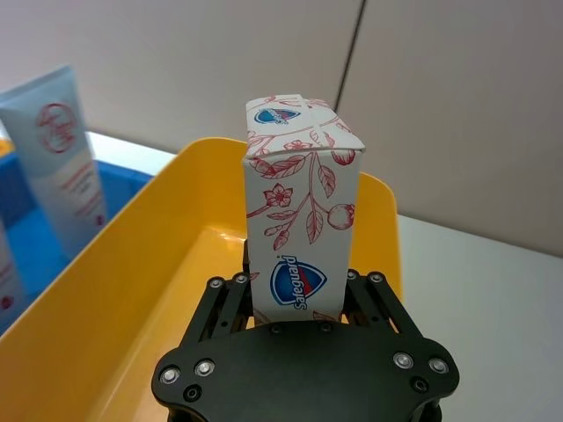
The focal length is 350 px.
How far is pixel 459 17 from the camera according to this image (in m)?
0.360

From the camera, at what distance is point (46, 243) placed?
34.9 cm

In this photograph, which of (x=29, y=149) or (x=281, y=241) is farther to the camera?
(x=29, y=149)

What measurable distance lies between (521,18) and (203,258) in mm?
412

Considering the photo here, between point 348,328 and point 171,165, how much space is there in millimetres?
238

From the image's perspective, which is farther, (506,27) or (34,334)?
(506,27)

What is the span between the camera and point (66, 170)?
279 millimetres

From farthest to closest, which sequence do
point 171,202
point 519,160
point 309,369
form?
point 519,160
point 171,202
point 309,369

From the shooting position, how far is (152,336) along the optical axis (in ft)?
0.964

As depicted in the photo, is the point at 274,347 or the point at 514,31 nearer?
the point at 274,347

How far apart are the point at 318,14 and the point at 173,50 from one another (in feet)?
0.630

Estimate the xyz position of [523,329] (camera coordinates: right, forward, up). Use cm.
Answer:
(26.3, 37.3, -13.1)

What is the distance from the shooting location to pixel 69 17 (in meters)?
0.450

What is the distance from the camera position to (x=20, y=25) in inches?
18.56

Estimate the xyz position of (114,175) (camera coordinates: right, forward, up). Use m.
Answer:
(-0.173, 0.354, 0.035)

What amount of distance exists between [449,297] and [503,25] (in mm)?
298

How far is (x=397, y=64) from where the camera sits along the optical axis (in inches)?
15.78

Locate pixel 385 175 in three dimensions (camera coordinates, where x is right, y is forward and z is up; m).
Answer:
(0.146, 0.490, 0.049)

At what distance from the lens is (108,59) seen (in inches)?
18.64

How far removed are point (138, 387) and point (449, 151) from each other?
0.433 m

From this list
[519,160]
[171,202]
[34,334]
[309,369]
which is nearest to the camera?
[309,369]

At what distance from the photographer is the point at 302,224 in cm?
11.6

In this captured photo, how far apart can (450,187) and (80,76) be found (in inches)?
21.84
